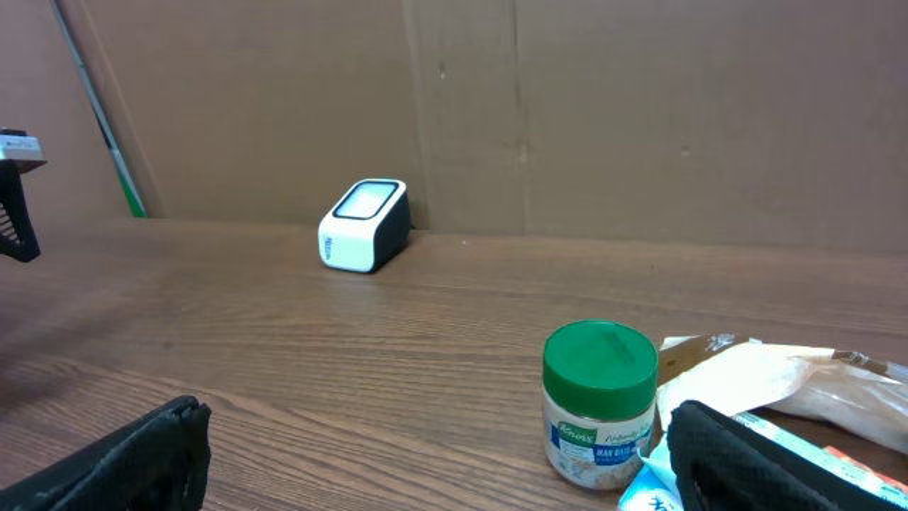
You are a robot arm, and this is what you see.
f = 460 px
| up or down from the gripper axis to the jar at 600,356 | Down. |
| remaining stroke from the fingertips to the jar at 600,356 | 14.6cm. |
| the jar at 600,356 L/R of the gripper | Right. |
